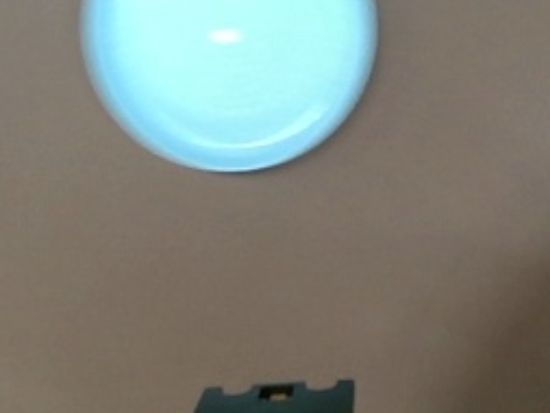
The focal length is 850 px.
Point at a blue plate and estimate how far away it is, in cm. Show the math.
Location: (229, 9)
Edge pixels: (81, 27), (375, 27)
Span in pixels = 375 - 81 = 294 px
Physical span: about 19.7 cm
Depth = focal length * physical span / span in pixels = 850 * 19.7 / 294 = 57.0 cm
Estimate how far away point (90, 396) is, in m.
0.623
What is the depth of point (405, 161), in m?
0.589
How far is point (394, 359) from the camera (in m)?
0.617
